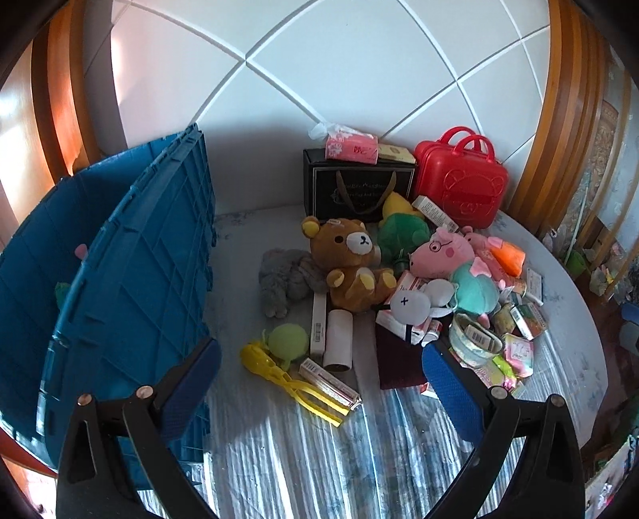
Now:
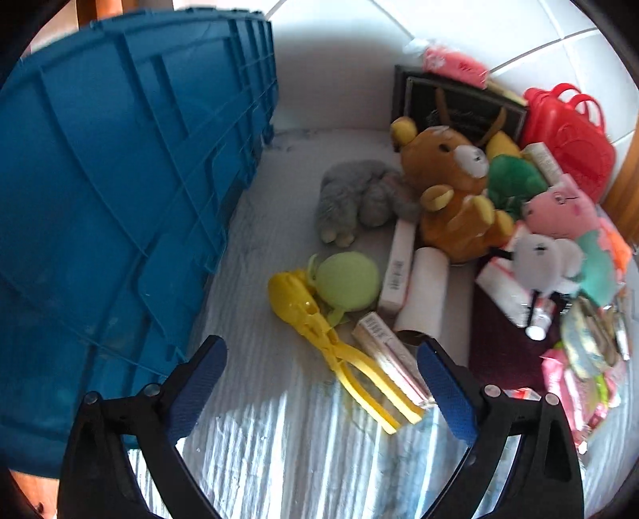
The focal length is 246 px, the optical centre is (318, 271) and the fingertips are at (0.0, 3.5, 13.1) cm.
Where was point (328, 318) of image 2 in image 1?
[281, 367]
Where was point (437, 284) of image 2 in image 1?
[345, 331]
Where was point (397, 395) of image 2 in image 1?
[335, 403]
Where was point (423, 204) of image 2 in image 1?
[328, 283]
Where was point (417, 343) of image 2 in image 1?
[340, 370]
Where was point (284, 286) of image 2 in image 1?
[251, 353]
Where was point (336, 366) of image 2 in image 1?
[293, 393]
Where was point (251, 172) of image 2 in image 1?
[211, 278]
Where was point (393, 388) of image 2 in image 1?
[331, 399]
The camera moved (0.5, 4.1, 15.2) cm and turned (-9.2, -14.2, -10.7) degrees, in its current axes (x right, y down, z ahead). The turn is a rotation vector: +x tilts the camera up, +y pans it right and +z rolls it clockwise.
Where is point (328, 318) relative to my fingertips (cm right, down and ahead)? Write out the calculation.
Match in image 1: (281, 367)
Lens distortion: small
Corrected for the turn = (281, 367) rotated by (9.2, 14.2, 10.7) degrees = (330, 321)
Disparity in y = 321 - 318 = 3 px, too small to triangulate
Depth by eye ≈ 23.5 cm
Right of the camera = (x - centre x) · depth / focal length = (328 - 318) · 23.5 / 246 = 1.0 cm
Down from the camera = (y - centre y) · depth / focal length = (318 - 271) · 23.5 / 246 = 4.5 cm
Offset = (right, down, depth) - fingertips = (1.0, 4.5, 23.5) - (0.0, 3.5, 13.1) = (1.0, 1.0, 10.4) cm
Is that point where the fingertips would close? no
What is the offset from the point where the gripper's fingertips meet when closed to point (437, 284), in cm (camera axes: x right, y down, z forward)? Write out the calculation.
Match in image 1: (345, 331)
Lens distortion: too large to triangulate
Depth by eye ≈ 22.8 cm
Right of the camera ≈ 12.0 cm
Down from the camera ≈ 1.3 cm
Offset = (right, down, depth) - fingertips = (12.0, 1.3, 22.8) - (0.0, 3.5, 13.1) = (12.0, -2.2, 9.7) cm
Is that point where the fingertips would close? no
